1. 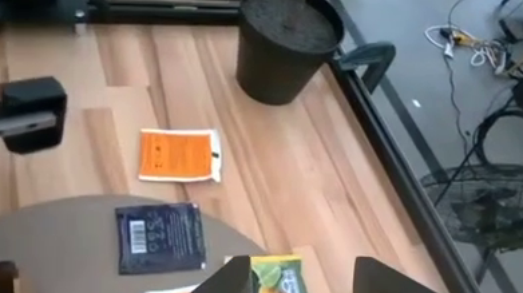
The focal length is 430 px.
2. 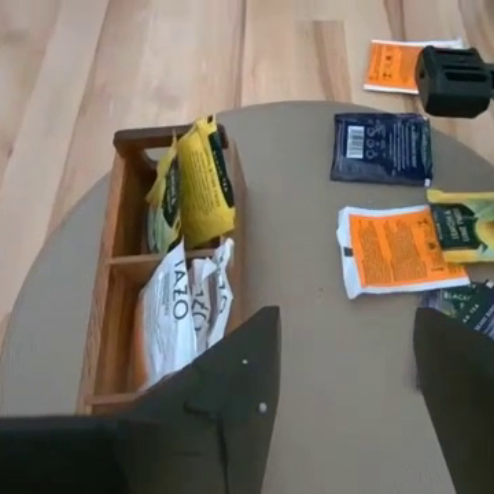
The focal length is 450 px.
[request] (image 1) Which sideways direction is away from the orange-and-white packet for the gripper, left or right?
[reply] Right
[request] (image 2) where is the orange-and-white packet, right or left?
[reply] Right
